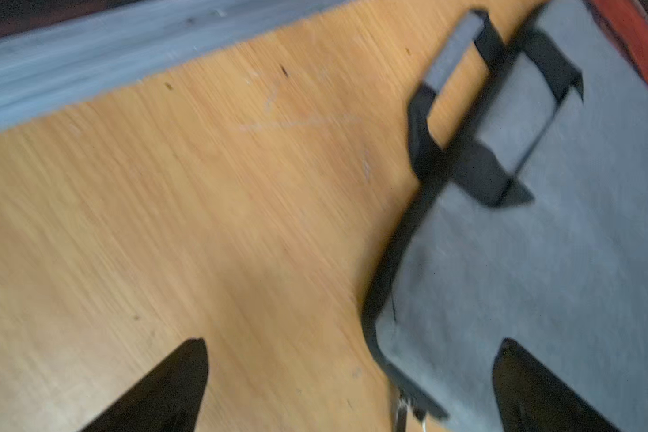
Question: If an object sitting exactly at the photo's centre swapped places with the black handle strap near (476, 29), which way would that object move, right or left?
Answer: right

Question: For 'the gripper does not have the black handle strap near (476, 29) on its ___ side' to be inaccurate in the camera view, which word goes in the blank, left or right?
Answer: right

